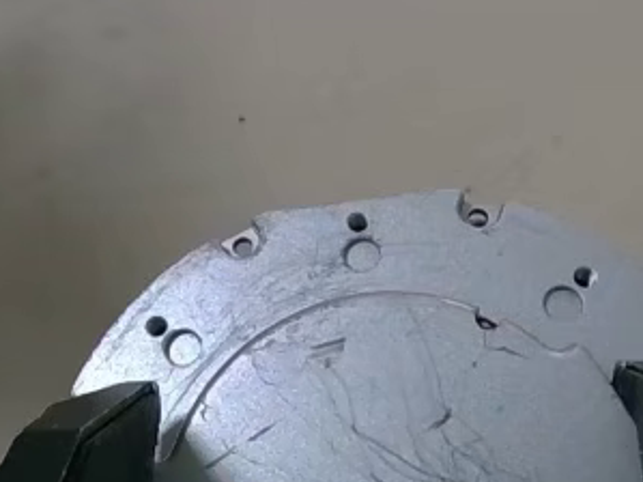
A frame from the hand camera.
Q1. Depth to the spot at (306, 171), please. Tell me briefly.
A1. In this image, the depth of the spot at (306, 171) is roughly 14.7 cm.

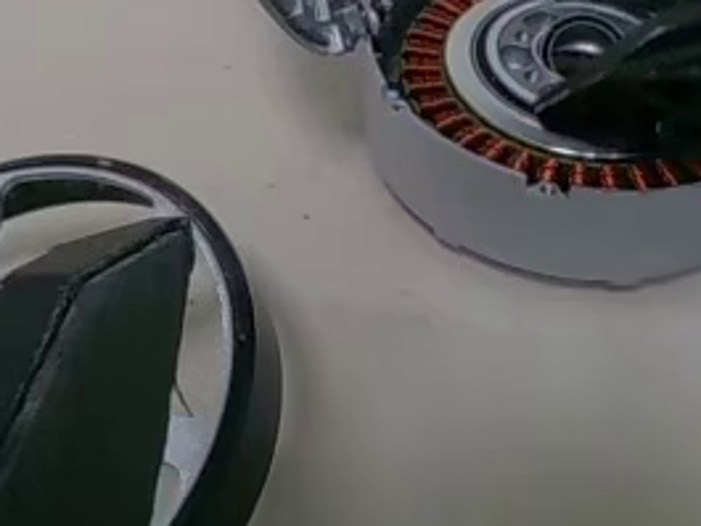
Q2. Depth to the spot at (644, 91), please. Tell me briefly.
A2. In this image, the depth of the spot at (644, 91) is roughly 17.0 cm.

